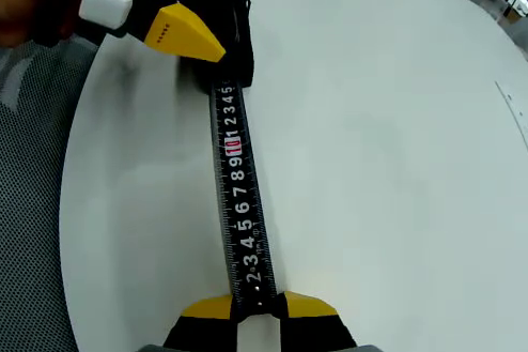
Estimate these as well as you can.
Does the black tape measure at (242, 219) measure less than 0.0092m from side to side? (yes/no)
No
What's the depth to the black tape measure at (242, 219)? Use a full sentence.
The camera sees the black tape measure at (242, 219) at a depth of 12.1cm.
